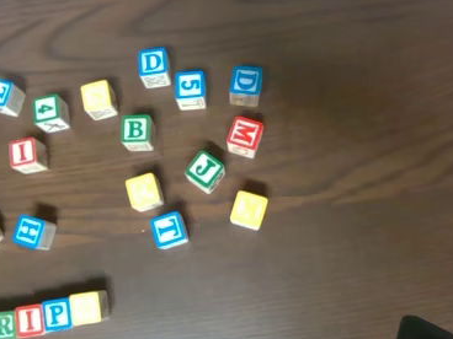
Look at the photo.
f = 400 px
gripper aperture needed for the yellow-faced cube at (250, 205)?
=> Probably around 30 millimetres.
please estimate depth for the block at (4, 96)
=> Roughly 450 millimetres.
